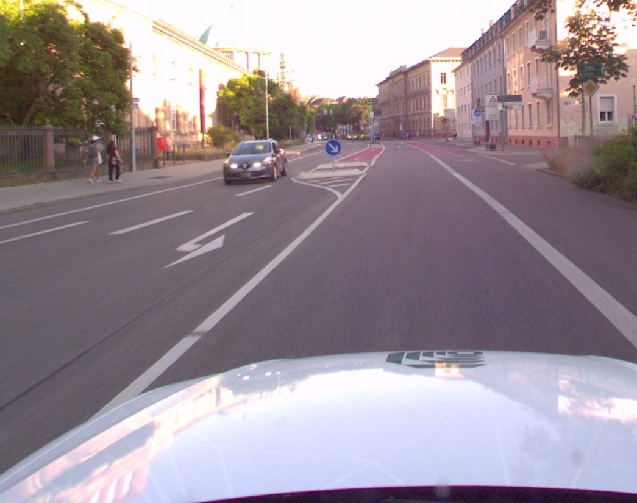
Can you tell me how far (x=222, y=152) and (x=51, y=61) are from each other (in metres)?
18.5

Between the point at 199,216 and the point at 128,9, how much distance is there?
3026 cm

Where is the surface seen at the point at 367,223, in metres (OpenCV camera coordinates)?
(0.88, -0.48, 10.23)

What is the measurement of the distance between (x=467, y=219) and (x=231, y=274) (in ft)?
15.2

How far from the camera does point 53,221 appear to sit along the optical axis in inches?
558

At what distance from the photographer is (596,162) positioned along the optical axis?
1453cm

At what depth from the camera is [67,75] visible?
23.4 meters

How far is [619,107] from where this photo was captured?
36.8 metres

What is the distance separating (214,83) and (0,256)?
55.5m

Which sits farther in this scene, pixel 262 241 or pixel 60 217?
pixel 60 217

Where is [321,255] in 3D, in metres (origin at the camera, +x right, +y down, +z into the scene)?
(0.09, 0.04, 7.74)

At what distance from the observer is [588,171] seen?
46.7 ft

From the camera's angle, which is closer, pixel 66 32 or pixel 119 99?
pixel 66 32

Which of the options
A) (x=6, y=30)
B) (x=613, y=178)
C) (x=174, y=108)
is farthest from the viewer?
(x=174, y=108)

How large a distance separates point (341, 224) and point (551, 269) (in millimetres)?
4388

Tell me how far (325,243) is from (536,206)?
5.15m

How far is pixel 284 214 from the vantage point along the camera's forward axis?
38.0 ft

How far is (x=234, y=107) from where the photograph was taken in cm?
6218

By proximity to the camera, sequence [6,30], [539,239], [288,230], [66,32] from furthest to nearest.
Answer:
[66,32]
[6,30]
[288,230]
[539,239]

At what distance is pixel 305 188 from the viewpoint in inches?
682

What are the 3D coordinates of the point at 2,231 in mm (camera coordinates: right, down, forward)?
(-5905, -511, 12816)

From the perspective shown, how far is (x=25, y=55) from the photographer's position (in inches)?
915
